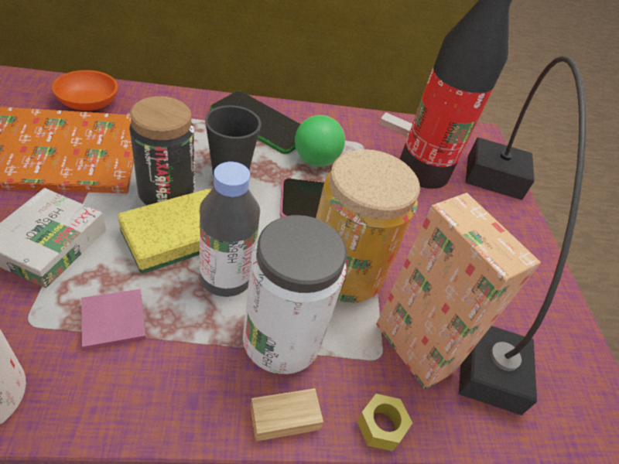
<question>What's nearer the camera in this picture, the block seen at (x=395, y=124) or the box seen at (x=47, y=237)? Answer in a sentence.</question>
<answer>For the block seen at (x=395, y=124) versus the box seen at (x=47, y=237), closer to the camera is the box.</answer>
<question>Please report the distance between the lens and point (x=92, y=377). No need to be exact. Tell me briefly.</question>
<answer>The depth of point (x=92, y=377) is 425 mm.</answer>
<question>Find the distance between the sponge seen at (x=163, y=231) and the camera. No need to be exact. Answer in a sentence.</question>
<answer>Relative to the camera, the sponge seen at (x=163, y=231) sits at a depth of 513 mm.</answer>
